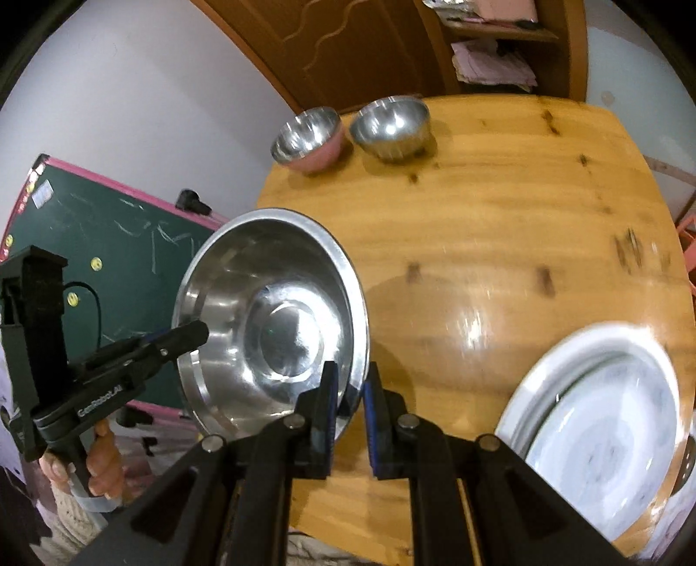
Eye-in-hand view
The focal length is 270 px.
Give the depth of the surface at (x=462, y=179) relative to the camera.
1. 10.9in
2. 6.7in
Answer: 1.
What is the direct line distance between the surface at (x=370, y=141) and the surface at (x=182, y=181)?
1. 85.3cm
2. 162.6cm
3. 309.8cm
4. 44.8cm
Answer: 1.
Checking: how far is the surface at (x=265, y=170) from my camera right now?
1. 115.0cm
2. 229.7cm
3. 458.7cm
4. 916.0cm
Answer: 1.
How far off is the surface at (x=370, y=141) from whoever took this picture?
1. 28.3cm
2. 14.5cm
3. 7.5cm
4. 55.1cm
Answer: 1.
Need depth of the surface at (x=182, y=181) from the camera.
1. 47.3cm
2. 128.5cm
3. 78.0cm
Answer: 3.
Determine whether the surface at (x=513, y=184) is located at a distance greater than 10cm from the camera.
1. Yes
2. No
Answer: 1.
